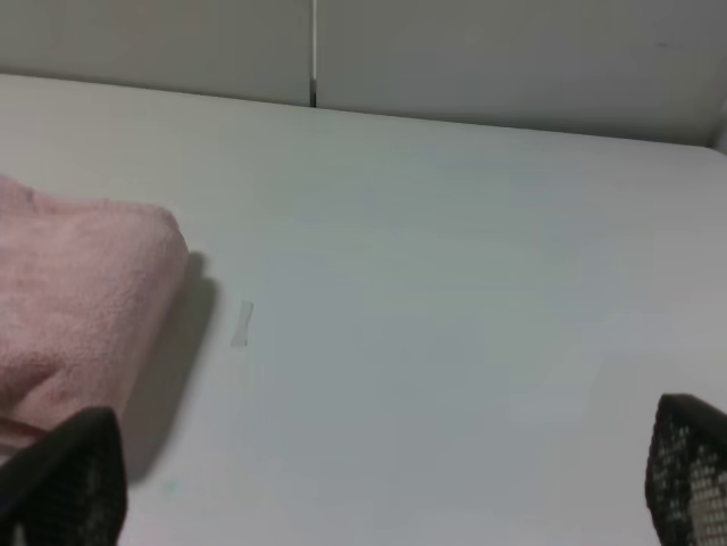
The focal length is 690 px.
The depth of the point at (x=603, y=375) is 46.4 centimeters.
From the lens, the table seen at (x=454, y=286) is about 51.7 centimeters away.
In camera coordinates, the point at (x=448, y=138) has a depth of 66.0 centimeters.
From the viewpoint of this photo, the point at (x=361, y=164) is 62.3 centimeters away.
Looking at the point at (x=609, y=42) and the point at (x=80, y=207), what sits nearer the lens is the point at (x=80, y=207).
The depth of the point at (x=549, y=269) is 53.6 centimeters.
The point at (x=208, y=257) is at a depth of 52.8 centimeters.
